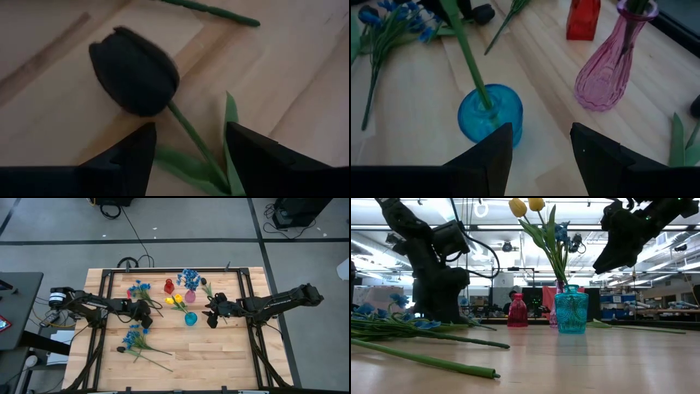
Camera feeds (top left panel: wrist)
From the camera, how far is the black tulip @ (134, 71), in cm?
8.2 centimetres.

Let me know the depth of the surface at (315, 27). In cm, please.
15.0 centimetres.

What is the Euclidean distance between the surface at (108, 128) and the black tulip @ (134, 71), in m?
0.042 metres.

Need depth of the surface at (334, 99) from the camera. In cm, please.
15.5 centimetres.

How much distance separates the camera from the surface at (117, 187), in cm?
5.6 centimetres.

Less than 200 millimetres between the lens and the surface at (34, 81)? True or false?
True.

